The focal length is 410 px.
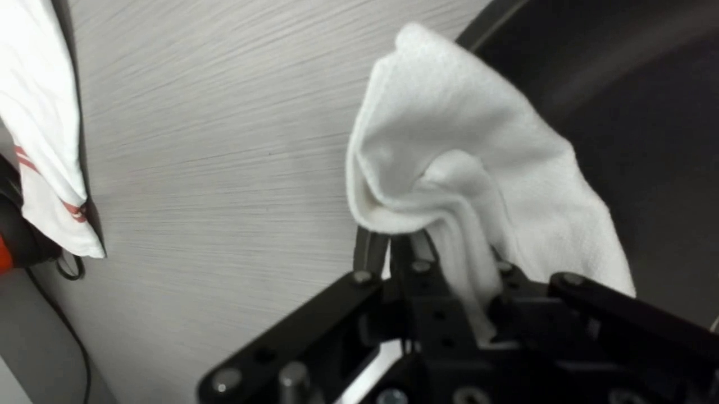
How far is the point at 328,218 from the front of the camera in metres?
0.267

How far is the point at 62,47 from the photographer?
343 mm

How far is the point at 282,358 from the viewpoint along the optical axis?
0.090 meters

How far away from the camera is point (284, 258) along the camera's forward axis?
0.311 m

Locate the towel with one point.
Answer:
(449, 107)

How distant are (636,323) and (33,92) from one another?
20.14 inches

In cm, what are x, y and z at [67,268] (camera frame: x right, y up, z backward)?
(-43.2, -9.7, -61.0)

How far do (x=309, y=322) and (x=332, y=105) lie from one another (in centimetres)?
15.1

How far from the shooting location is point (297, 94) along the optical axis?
23.7 cm

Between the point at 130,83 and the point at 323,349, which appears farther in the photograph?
the point at 130,83

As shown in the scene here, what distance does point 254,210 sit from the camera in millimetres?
306

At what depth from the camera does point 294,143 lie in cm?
25.5

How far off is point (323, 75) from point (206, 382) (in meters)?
0.176

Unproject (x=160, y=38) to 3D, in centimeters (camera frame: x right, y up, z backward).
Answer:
(-13.6, 11.3, -28.2)

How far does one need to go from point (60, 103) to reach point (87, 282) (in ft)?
1.023

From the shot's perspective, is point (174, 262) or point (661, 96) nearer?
point (661, 96)

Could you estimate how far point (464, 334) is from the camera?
9.2 cm

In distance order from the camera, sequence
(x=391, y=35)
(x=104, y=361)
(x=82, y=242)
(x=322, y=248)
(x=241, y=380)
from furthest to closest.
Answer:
(x=104, y=361) → (x=82, y=242) → (x=322, y=248) → (x=391, y=35) → (x=241, y=380)
